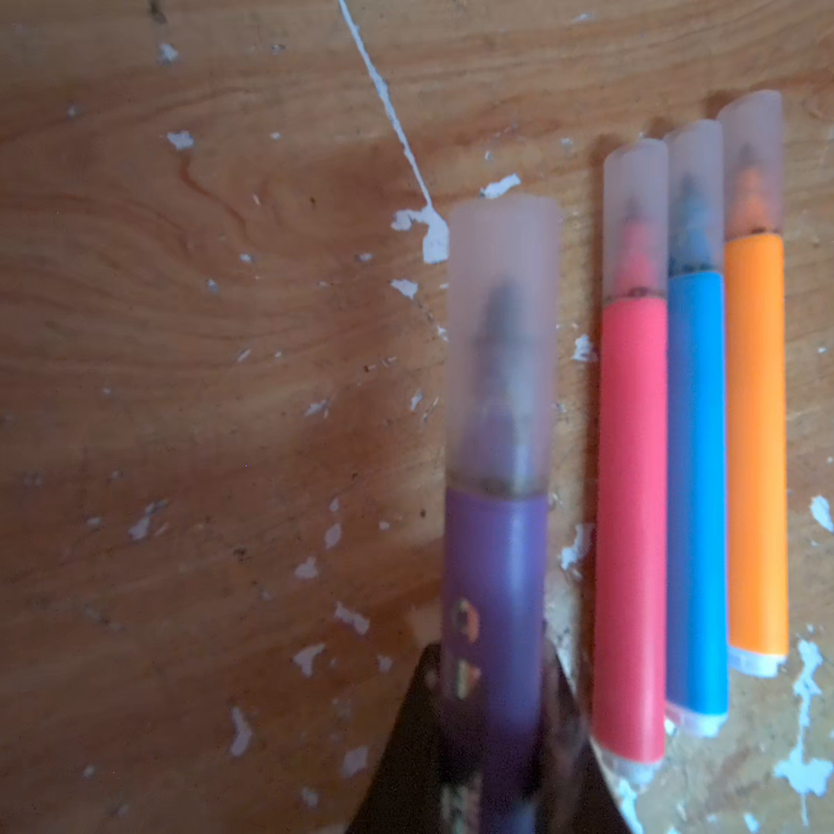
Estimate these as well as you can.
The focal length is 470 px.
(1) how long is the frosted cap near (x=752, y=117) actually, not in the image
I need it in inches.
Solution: 1.3 in.
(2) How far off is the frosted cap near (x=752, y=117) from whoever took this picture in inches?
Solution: 4.7 in.
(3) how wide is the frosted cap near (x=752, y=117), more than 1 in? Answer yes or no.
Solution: No.
